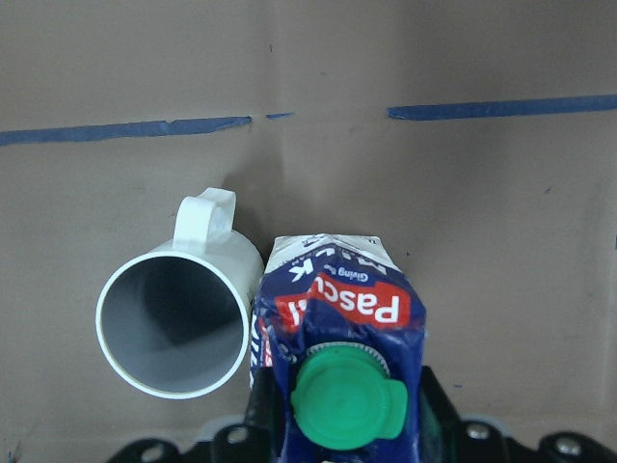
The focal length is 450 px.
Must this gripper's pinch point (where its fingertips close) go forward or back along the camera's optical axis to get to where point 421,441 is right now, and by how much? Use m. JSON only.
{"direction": "back", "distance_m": 0.022}

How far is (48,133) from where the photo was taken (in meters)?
0.315

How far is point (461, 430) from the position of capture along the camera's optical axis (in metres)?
0.113

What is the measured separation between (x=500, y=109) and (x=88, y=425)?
39.8cm

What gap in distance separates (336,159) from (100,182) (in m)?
0.170

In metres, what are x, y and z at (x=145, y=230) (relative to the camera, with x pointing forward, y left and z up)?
(0.328, 0.121, 0.001)

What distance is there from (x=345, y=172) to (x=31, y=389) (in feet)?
0.998

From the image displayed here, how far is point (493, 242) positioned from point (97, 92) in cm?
29.7

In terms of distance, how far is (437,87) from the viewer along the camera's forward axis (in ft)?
0.993

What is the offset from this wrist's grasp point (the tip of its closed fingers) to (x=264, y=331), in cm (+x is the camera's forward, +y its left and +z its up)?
(0.1, 2.8, 2.2)

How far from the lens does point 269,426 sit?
12.1cm

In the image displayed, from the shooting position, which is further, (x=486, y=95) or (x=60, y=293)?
(x=60, y=293)

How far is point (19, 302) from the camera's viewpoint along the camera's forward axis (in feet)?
1.122

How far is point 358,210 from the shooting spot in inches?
12.66

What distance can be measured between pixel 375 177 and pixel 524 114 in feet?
0.357

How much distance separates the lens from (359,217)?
323mm

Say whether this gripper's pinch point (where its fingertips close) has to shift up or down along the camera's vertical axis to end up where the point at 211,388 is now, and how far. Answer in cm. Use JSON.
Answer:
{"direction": "down", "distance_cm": 2.8}

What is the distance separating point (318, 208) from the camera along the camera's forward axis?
0.322 meters

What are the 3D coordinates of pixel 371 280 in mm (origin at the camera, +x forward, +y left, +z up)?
(175, -24, -19)

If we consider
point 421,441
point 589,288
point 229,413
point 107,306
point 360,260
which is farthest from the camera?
point 229,413

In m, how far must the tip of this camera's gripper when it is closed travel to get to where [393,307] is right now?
0.035

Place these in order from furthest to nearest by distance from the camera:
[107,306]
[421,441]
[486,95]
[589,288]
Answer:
1. [589,288]
2. [486,95]
3. [107,306]
4. [421,441]

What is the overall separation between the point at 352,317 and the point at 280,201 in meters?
0.174

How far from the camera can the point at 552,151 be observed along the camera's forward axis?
0.310m

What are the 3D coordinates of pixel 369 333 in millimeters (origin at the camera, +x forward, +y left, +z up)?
(156, -21, -35)

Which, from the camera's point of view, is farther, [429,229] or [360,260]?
[429,229]
